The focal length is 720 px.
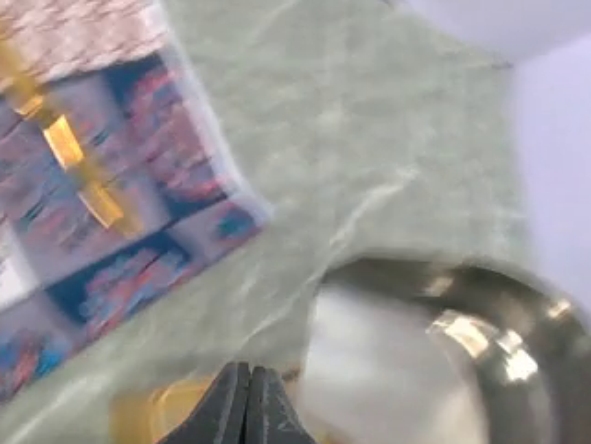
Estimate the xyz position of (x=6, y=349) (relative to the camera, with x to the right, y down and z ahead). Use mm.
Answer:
(-168, 74, 410)

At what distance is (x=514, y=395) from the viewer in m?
0.345

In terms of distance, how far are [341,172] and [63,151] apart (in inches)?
11.31

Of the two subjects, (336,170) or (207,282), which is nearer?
(207,282)

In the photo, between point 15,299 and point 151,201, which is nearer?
point 15,299

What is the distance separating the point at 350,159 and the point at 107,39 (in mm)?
266

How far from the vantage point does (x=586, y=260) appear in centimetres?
93.2

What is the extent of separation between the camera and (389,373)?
36.0 cm

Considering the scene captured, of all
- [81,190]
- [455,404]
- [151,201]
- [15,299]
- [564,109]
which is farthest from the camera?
[564,109]

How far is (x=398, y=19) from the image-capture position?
0.825m

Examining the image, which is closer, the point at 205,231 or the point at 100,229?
the point at 100,229

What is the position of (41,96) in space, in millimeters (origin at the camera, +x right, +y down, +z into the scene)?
(-166, -81, 476)

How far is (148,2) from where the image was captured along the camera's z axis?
56.3 centimetres

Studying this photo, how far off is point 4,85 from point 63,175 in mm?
65

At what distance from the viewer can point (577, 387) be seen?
0.342m

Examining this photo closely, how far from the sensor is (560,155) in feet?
3.178

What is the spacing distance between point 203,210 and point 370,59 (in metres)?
0.308

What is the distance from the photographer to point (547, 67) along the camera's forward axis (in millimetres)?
993

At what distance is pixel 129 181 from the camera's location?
0.511m

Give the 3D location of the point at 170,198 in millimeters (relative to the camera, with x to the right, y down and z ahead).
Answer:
(-92, -17, 533)

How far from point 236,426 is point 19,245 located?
373 mm

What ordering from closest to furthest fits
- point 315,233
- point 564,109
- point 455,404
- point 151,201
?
point 455,404 < point 151,201 < point 315,233 < point 564,109

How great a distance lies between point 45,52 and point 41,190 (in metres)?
0.096
